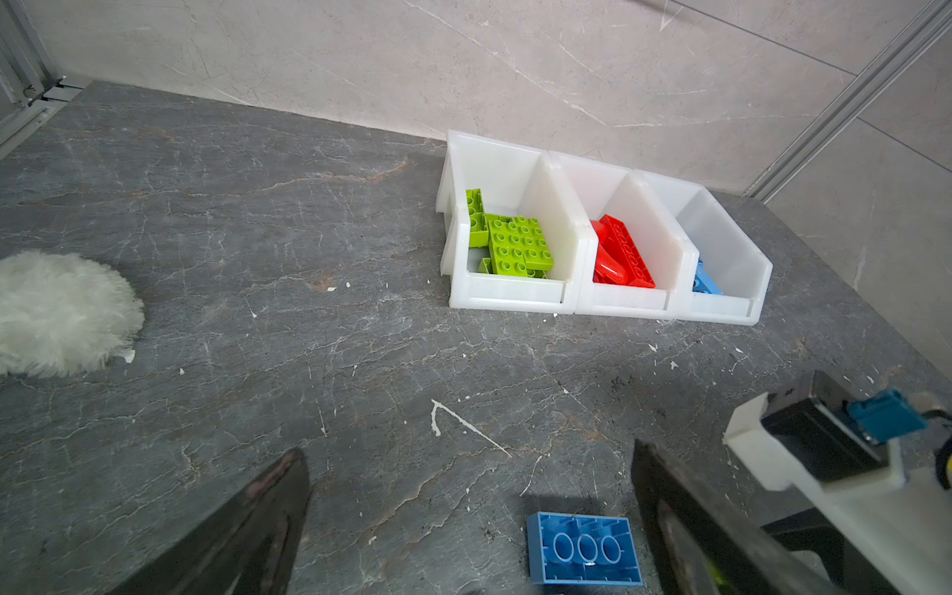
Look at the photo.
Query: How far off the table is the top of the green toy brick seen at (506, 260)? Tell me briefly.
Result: It reaches 43 mm.
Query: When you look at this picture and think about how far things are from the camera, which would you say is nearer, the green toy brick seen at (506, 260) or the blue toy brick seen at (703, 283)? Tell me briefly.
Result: That's the green toy brick.
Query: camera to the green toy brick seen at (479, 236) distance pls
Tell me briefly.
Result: Approximately 328 mm.
